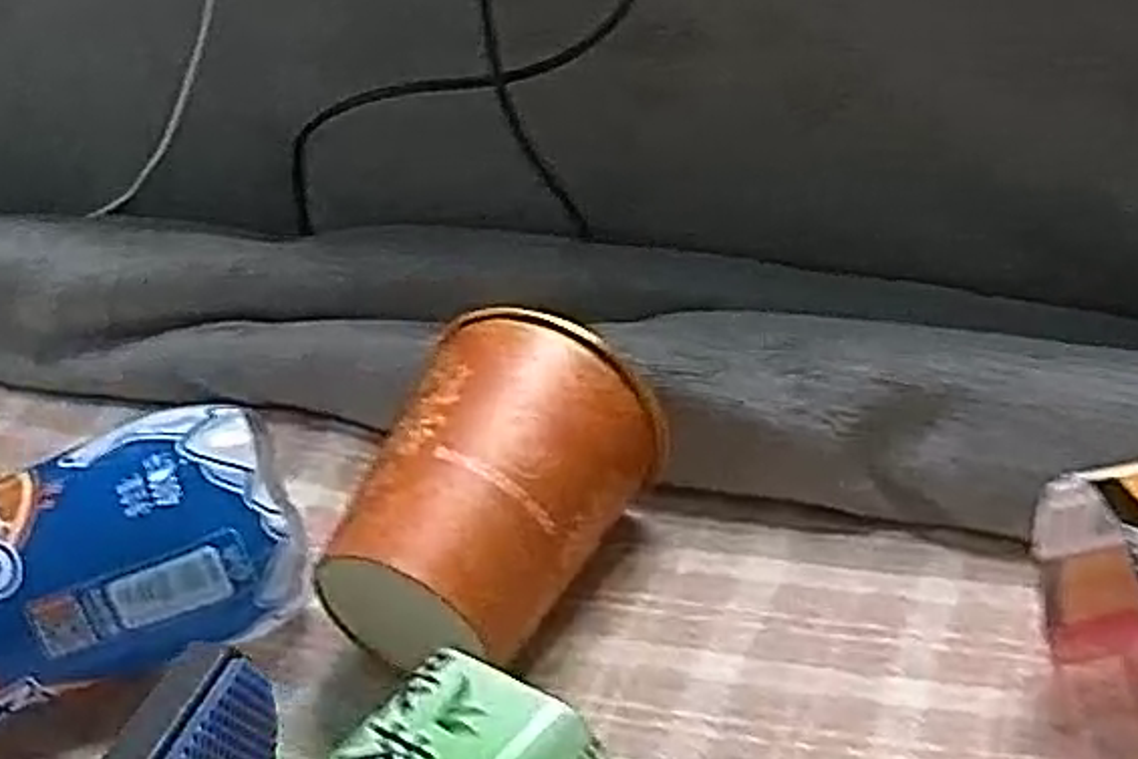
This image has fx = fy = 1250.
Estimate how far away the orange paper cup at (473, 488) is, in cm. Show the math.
Actual span ≈ 6.0 cm
Opposite edges: (385, 442), (593, 551)
Span in pixels = sqrt((593 - 385)^2 + (551 - 442)^2) = 235 px
Distance from the camera = focal length * actual span / span in pixels = 1250 * 6.0 / 235 = 31.9 cm
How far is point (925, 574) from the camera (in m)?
0.340
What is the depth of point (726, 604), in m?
0.334
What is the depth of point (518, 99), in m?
0.382
